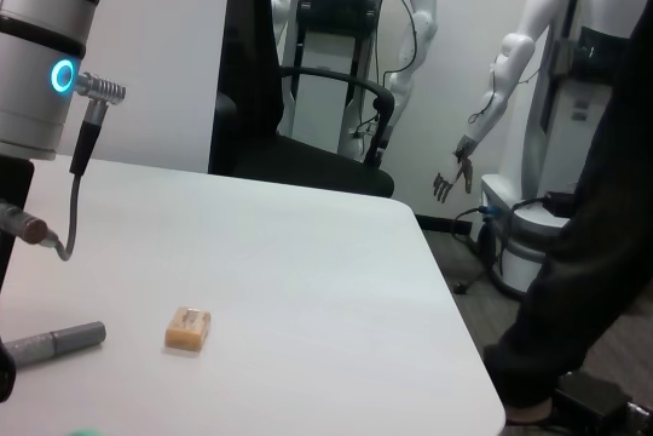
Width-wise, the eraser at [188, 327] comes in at 1.0 in.
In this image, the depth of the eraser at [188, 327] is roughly 17.9 in.
